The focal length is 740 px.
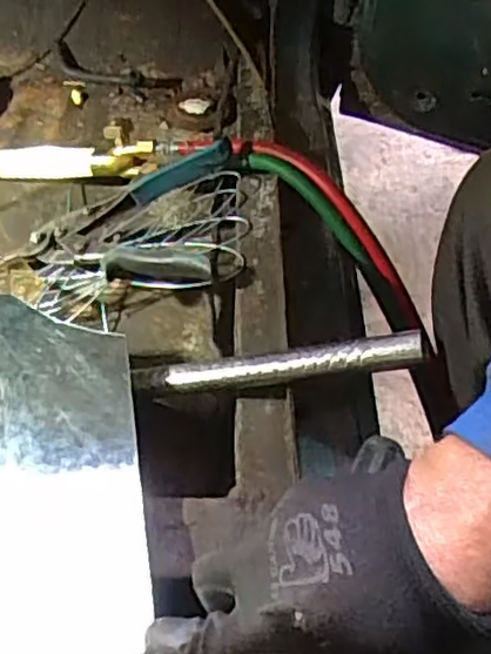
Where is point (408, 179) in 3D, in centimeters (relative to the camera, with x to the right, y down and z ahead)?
(25.4, -23.1, 114.7)

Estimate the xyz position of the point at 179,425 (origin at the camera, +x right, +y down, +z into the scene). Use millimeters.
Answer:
(-50, 73, 567)

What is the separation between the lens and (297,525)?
346mm

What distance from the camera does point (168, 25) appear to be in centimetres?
86.6

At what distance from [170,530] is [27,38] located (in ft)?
2.320

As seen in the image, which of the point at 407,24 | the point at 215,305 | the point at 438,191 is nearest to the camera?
the point at 407,24

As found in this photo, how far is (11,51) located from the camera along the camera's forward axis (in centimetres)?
91.1

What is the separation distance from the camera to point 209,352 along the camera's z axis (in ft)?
2.045

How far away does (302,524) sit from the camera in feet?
1.131

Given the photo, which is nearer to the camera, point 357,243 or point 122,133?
point 357,243

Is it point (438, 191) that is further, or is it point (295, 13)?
point (438, 191)

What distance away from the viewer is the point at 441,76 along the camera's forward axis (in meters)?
0.608

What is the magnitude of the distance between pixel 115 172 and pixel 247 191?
0.145 meters

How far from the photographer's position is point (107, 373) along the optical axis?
19.49 inches

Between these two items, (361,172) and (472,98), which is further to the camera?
(361,172)

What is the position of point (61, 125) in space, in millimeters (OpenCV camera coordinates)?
(-211, -231, 826)

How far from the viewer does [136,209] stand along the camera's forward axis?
2.155 feet

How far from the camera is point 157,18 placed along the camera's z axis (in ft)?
2.849

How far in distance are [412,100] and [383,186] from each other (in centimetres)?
51.0

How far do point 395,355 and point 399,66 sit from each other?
29.6cm

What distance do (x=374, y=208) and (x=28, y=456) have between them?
0.776 meters

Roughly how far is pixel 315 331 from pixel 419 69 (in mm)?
247

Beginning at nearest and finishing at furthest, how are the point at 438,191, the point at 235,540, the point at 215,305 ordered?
the point at 235,540 → the point at 215,305 → the point at 438,191
